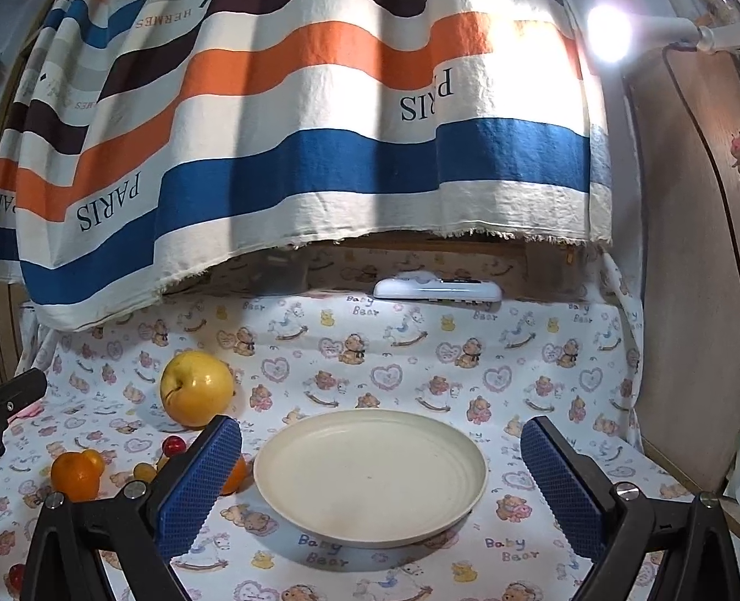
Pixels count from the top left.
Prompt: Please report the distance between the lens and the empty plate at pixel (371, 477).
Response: about 10.4 in

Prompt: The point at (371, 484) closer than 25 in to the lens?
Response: yes

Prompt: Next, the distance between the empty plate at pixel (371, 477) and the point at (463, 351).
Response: about 7.0 in

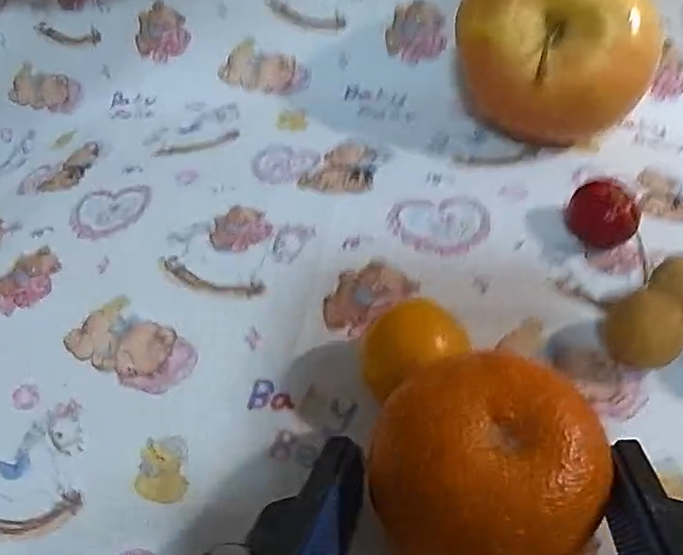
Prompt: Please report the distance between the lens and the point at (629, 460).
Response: about 3.7 in

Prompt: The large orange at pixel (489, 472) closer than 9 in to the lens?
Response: yes

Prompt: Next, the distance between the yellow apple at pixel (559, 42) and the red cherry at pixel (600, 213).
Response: about 2.8 in

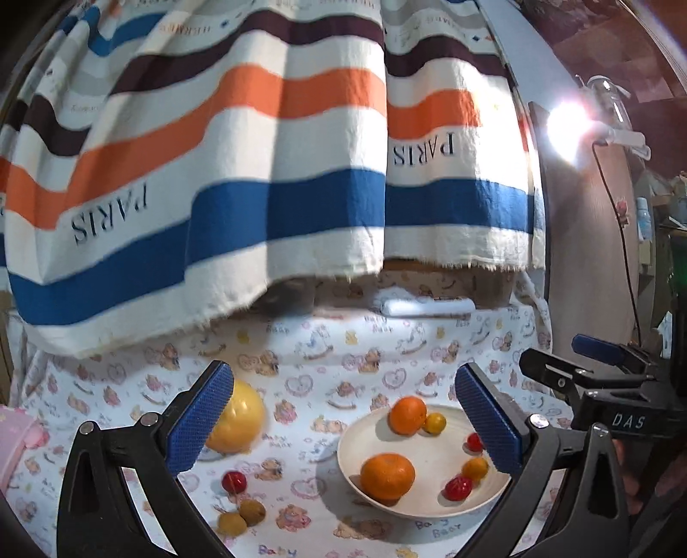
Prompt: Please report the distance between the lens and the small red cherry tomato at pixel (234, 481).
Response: about 7.3 in

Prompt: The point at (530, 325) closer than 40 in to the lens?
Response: yes

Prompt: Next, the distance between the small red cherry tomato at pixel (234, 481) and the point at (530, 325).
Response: about 20.6 in

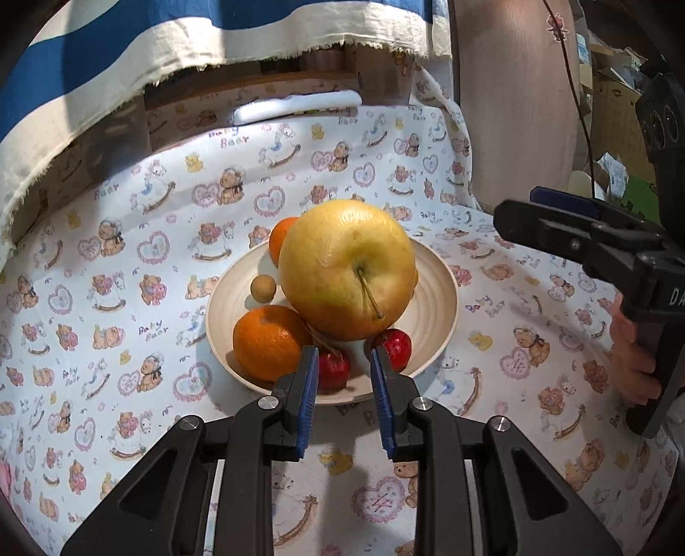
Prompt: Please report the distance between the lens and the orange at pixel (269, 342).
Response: about 5.6 in

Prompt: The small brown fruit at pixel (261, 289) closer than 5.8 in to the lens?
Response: no

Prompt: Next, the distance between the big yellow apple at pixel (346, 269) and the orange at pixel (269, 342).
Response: about 2.3 in

